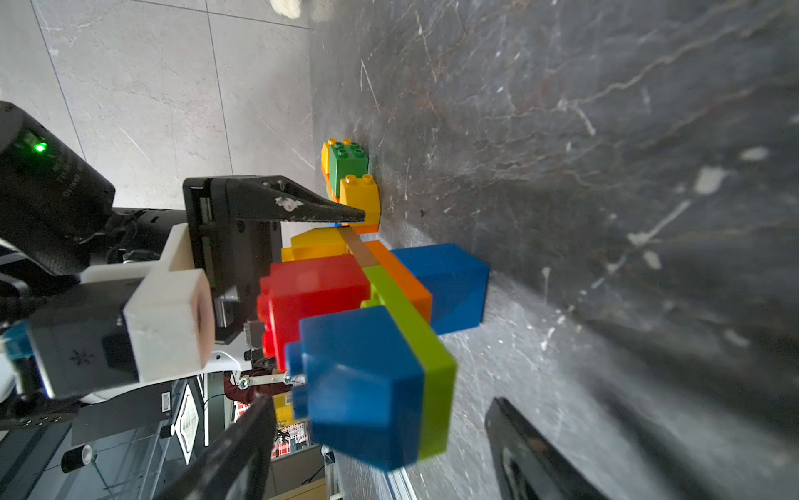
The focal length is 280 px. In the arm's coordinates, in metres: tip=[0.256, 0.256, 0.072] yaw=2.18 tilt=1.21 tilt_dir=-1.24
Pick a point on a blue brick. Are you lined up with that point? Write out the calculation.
Blue brick: at (453, 275)
Going straight down, the gripper lands at: (528, 369)
Gap right in the image ≈ -0.028 m
Gap up in the image ≈ 0.033 m
Image right, in the arm's axes = (cos(yaw), sin(yaw)) = (cos(2.18), sin(2.18)) = (-0.572, 0.820)
Image up, in the arm's axes = (-sin(yaw), cos(yaw)) = (-0.820, -0.572)
Move = gap right × image right + gap up × image up = -0.028 × (-0.572, 0.820) + 0.033 × (-0.820, -0.572) = (-0.011, -0.042) m
Target = tip + move = (0.256, 0.256) + (-0.011, -0.042) = (0.245, 0.214) m
Distance to move = √((-0.011)² + (-0.042)²) = 0.043 m
Lined up (within 0.02 m)? 0.043 ≥ 0.02, so no
